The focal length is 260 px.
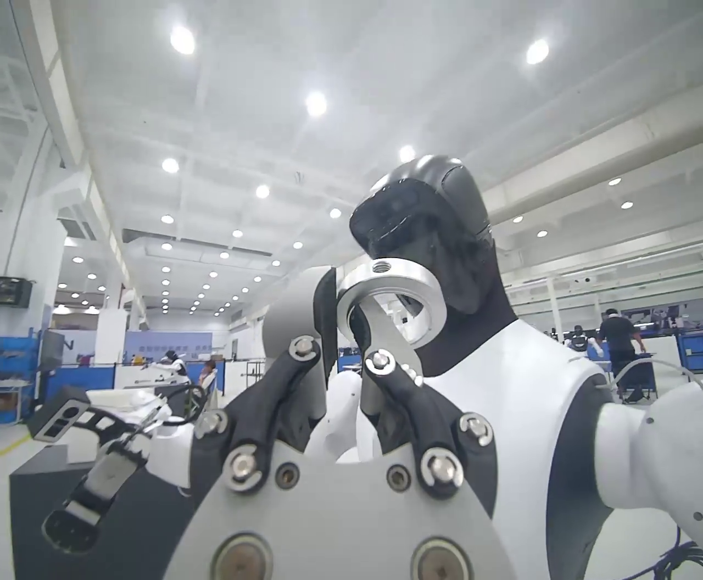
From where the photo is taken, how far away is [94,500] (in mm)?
287

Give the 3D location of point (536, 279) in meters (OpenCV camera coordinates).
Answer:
(4.730, -0.353, 6.252)

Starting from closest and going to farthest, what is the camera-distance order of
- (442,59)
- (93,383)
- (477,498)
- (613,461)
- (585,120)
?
(477,498) → (613,461) → (442,59) → (585,120) → (93,383)

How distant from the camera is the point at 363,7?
2.709 m

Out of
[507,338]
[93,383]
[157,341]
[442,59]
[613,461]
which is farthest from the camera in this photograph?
[157,341]

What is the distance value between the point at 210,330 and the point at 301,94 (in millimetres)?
6579

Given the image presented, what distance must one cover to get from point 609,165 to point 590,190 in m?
0.779

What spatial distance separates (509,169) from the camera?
4743 mm

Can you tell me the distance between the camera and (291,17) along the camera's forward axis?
278.4 cm

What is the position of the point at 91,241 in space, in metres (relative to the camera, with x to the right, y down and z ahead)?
(-5.588, -1.165, 5.527)

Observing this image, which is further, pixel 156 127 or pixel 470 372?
pixel 156 127

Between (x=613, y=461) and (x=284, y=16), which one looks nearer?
(x=613, y=461)

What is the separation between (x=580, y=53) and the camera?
281.3cm

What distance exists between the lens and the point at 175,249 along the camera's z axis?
22.496 feet

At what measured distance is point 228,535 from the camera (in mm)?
49

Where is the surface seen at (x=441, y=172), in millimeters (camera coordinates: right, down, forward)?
(119, -146, 312)

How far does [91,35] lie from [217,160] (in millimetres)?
2160

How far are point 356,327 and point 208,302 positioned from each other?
869.2 cm

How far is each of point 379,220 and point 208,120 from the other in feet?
15.888

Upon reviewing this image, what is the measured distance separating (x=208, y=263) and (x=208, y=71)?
16.684 ft

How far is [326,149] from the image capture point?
4452 mm

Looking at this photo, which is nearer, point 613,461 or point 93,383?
point 613,461

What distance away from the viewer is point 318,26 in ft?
9.441
